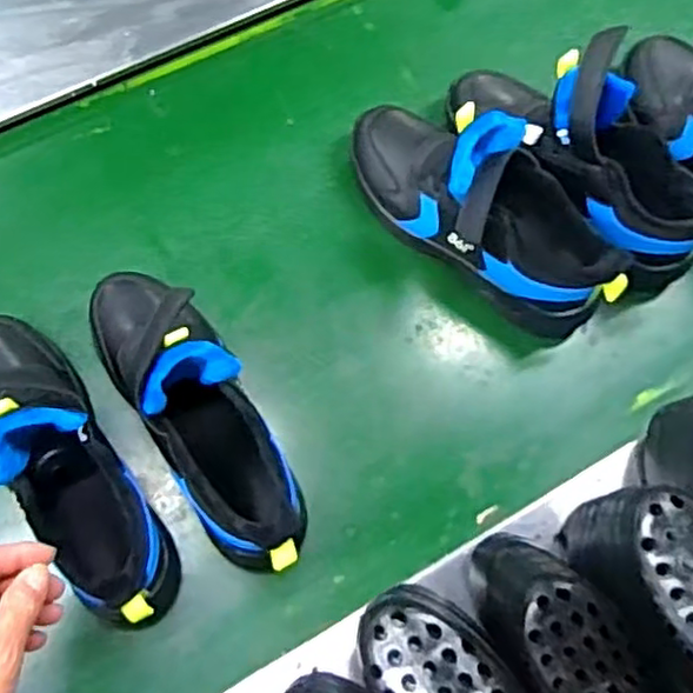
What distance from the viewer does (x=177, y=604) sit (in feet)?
2.149

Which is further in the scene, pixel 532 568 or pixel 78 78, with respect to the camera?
pixel 78 78

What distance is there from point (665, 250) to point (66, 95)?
600mm

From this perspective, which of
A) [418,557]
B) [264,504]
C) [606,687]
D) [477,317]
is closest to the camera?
[606,687]

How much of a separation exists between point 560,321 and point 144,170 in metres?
0.443

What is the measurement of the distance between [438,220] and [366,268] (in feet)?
0.269

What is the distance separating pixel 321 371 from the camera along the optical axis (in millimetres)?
737

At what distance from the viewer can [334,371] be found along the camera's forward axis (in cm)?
73.8

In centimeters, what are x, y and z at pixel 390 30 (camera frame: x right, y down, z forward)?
(4.8, -36.3, 85.9)

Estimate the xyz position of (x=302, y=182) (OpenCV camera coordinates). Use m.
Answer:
(-0.047, -0.170, 0.775)

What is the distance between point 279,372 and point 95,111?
13.62 inches

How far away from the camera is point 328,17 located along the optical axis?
84.2 centimetres

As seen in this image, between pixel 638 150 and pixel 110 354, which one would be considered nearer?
pixel 110 354

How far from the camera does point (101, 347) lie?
0.657 meters

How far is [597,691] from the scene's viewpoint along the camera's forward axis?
51.3cm

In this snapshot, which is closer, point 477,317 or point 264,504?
point 264,504

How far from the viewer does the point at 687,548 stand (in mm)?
547

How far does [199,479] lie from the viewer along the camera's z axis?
58.3 centimetres

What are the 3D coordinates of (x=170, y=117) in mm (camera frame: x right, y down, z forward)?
(-192, -250, 788)

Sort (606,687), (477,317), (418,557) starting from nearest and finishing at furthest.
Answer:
(606,687) → (418,557) → (477,317)

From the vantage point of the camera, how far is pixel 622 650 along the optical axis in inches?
21.00

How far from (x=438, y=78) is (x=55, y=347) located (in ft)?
1.664

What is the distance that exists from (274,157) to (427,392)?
0.286 m
